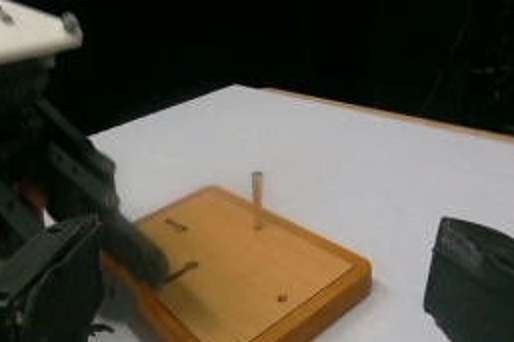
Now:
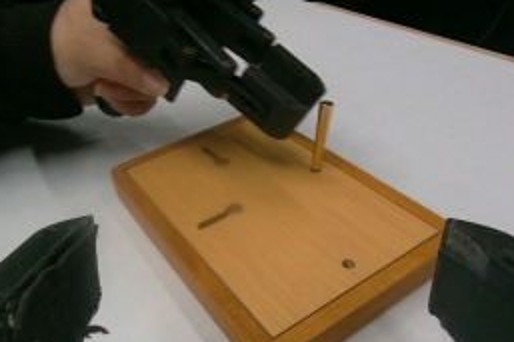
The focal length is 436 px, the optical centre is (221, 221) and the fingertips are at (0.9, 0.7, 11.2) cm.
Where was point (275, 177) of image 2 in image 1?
[224, 237]
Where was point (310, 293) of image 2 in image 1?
[251, 325]
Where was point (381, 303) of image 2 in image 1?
[309, 328]
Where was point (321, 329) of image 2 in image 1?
out of view
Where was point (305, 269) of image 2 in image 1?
[247, 306]
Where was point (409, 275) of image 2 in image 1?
[330, 301]
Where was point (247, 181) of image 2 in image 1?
[201, 242]
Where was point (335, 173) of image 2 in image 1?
[273, 228]
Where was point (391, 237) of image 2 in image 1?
[316, 274]
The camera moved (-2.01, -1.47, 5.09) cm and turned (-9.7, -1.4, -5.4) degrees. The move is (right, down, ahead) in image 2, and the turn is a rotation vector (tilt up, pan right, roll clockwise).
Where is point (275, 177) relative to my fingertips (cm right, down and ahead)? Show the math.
In image 1: (224, 237)
Lens distortion: small
Corrected for the turn = (224, 237) rotated by (9.7, 1.4, 5.4) degrees = (237, 164)
Parallax in x = 237 - 275 = -38 px
Pixels from centre = 237 - 221 = 16 px
Depth = (focal length * move right - pixels from centre * move ahead) / parallax = (436 * (-2.01) - 16 * 5.09) / (-38) = (-876.36 - 81.44) / (-38) = -957.8 / (-38) = 25.2 cm
Right of the camera = (x - centre x) * depth / focal length = (275 - 221) * 25.2 / 436 = 3.1 cm
Down from the camera = (y - centre y) * depth / focal length = (177 - 221) * 25.2 / 436 = -2.5 cm
Offset = (right, down, depth) - fingertips = (3.1, -2.5, 25.2) - (0.9, 0.7, 11.2) = (2.2, -3.2, 14.0) cm
If I closed now, would that point be between the fingertips? no
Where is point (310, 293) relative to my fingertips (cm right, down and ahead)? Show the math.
In image 1: (251, 325)
Lens distortion: small
Corrected for the turn = (251, 325) rotated by (9.7, 1.4, 5.4) degrees = (255, 252)
Parallax in x = 255 - 310 = -55 px
Pixels from centre = 255 - 221 = 34 px
Depth = (focal length * move right - pixels from centre * move ahead) / parallax = (436 * (-2.01) - 34 * 5.09) / (-55) = (-876.36 - 173.06) / (-55) = -1049.42 / (-55) = 19.1 cm
Right of the camera = (x - centre x) * depth / focal length = (310 - 221) * 19.1 / 436 = 3.9 cm
Down from the camera = (y - centre y) * depth / focal length = (293 - 221) * 19.1 / 436 = 3.2 cm
Offset = (right, down, depth) - fingertips = (3.9, 3.2, 19.1) - (0.9, 0.7, 11.2) = (3.0, 2.5, 7.9) cm
If I closed now, would that point be between the fingertips? no
